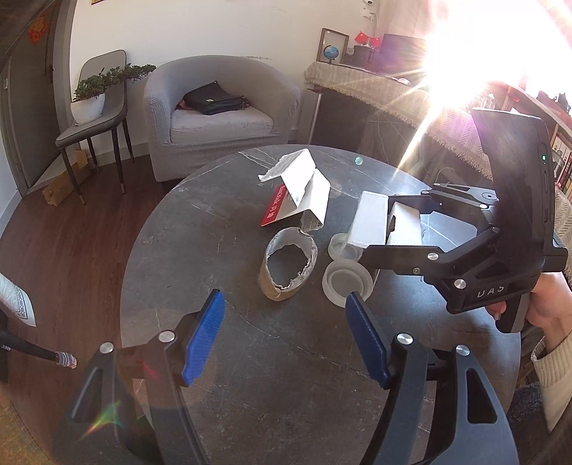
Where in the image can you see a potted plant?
(93, 104)

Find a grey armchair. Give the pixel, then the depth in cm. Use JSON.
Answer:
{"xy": [218, 118], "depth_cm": 86.1}

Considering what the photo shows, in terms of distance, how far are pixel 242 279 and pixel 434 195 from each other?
0.598 feet

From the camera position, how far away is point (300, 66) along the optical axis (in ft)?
4.077

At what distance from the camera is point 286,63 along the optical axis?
1.197 meters

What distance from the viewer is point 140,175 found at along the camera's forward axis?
1.099m

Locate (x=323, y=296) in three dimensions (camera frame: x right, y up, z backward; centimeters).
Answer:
(3.0, -4.4, -15.9)

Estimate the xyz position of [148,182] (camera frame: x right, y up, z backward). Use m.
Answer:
(-0.773, 0.312, -1.055)

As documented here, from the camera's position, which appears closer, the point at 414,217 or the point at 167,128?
the point at 414,217

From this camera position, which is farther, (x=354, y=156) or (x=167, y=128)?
(x=167, y=128)

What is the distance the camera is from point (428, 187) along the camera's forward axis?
33.9 centimetres

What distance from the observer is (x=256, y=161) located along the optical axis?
28.6 cm

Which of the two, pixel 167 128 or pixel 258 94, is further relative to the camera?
pixel 258 94

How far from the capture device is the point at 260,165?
28.0 cm

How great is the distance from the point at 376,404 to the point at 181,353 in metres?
0.124

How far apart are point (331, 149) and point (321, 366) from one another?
34.5cm

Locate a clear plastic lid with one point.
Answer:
[347,283]

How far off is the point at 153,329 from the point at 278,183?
202mm

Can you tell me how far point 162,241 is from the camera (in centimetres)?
17.0

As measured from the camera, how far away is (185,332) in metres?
0.078

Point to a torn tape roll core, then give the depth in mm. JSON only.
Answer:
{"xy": [290, 265], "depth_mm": 175}
